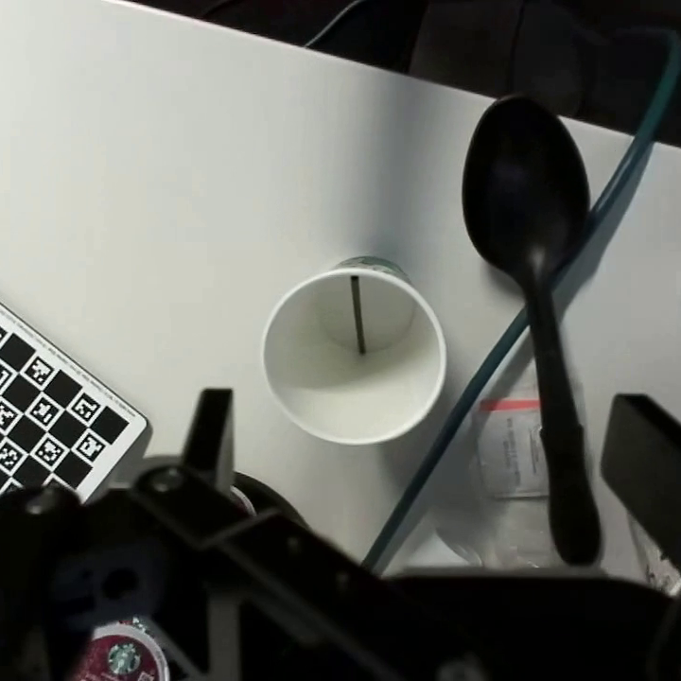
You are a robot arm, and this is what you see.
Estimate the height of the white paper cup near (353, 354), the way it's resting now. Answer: 11.2 centimeters.
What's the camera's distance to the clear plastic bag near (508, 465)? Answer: 44.5 centimeters.
